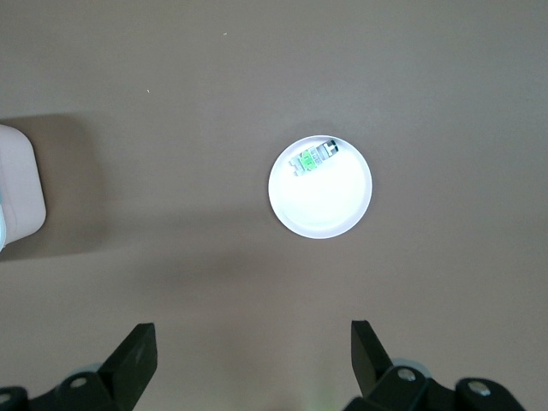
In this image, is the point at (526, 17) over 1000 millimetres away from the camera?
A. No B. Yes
A
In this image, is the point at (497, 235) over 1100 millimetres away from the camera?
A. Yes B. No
B
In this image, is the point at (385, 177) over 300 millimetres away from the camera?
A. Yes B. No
A
